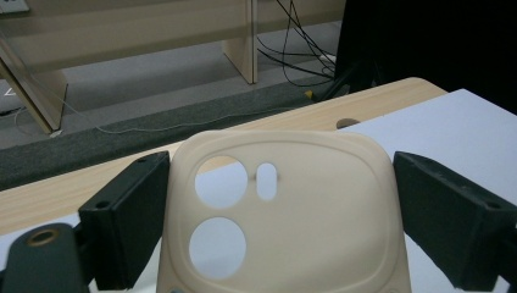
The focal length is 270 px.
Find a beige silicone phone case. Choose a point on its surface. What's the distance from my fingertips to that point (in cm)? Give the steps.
Where the fingertips would meet: at (280, 164), depth ≈ 11.4 cm
Beige silicone phone case: at (323, 244), depth ≈ 8.6 cm
Forward = object depth - fingertip depth = 8.6 - 11.4 = -2.8 cm
Right of the fingertips ≈ 1.2 cm
Down from the fingertips ≈ 2.4 cm
Distance = √(forward² + right² + down²) = √((-2.8)² + 1.2² + 2.4²) = 3.9 cm
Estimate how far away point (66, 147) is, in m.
1.388
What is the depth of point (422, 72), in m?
1.169
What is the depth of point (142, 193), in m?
0.074
